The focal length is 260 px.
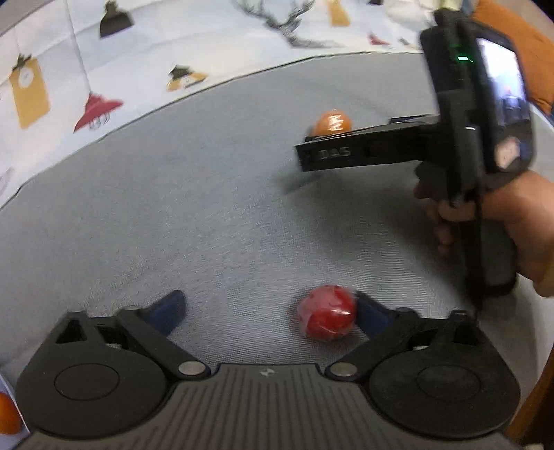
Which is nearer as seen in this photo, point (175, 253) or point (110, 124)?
point (175, 253)

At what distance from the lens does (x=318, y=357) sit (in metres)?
0.124

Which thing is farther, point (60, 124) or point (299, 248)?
point (60, 124)

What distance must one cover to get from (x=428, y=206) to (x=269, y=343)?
14.4cm

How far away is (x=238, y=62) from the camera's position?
1.099 feet

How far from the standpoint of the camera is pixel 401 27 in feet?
1.669

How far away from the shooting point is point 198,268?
0.509ft

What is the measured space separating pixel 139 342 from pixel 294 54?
0.453 meters

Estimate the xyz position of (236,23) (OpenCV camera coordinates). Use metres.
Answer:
(-0.059, -0.364, 0.343)

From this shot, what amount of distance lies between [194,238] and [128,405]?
133 mm

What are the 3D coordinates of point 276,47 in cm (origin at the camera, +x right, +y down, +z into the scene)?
(1.1, -31.7, 36.6)

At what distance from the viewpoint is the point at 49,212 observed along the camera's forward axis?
185 mm

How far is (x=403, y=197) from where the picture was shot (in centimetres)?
18.6

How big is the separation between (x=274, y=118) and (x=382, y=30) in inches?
22.08

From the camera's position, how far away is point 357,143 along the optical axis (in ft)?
0.467

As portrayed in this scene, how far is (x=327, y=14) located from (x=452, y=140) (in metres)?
0.532

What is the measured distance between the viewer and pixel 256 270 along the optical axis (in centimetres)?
15.5

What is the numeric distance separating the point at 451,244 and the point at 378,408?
0.151 meters

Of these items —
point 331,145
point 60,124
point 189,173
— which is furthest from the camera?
point 60,124

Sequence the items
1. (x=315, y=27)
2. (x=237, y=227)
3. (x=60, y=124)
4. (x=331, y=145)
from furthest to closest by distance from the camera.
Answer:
(x=315, y=27)
(x=60, y=124)
(x=237, y=227)
(x=331, y=145)

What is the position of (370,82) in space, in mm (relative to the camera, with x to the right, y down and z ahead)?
(148, -218, 313)

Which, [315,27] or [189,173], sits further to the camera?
[315,27]

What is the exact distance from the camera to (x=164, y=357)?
6.4cm
